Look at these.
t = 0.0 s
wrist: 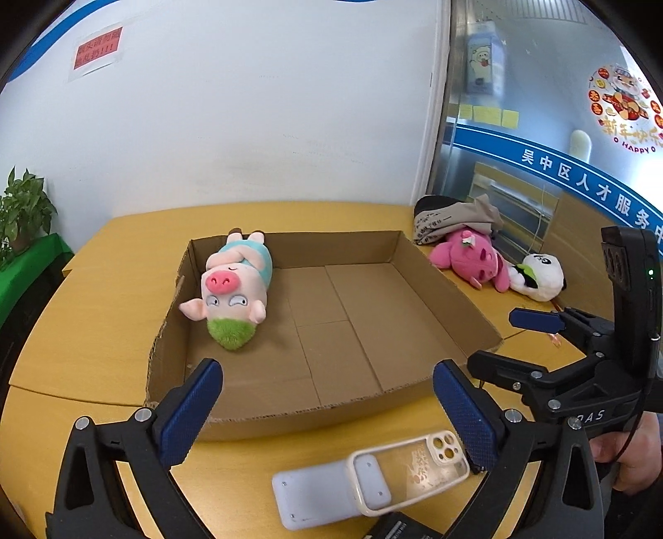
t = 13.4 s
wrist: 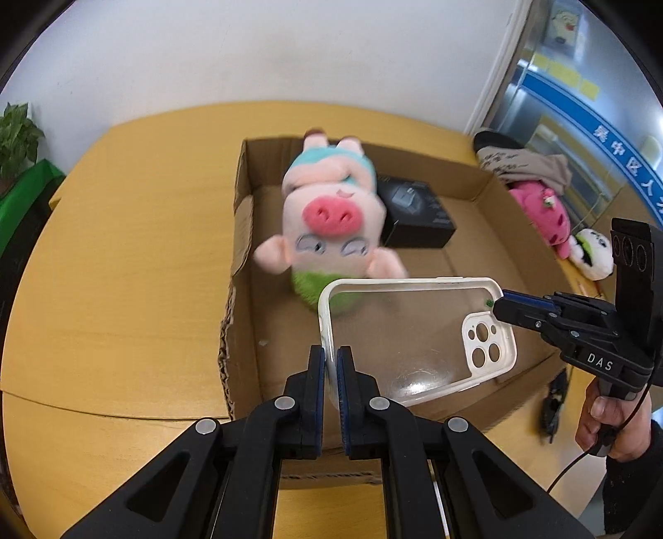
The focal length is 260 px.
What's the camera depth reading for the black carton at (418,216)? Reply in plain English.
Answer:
Estimated at 29.4 cm.
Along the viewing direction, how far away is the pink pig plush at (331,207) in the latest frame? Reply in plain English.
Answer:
It's about 17.9 cm away.
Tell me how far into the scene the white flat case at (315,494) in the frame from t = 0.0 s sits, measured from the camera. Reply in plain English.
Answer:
It's 18.2 cm away.
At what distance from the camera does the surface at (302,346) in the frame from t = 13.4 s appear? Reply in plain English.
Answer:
About 22.4 cm from the camera.
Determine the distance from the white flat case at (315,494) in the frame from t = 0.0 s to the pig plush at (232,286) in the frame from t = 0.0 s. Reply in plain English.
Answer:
It's about 25.7 cm.
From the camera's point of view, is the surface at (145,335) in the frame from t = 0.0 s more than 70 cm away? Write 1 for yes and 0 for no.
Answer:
0
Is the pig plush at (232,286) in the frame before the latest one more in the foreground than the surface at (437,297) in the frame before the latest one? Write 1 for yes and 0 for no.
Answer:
1
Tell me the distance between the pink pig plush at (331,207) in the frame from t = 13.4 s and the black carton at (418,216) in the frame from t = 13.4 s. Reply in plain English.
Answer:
Best guess: 16.2 cm.
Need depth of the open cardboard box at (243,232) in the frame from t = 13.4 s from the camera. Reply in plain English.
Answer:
17.9 cm, roughly.
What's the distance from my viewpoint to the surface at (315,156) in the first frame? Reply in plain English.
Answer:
The surface at (315,156) in the first frame sits about 88.4 cm away.
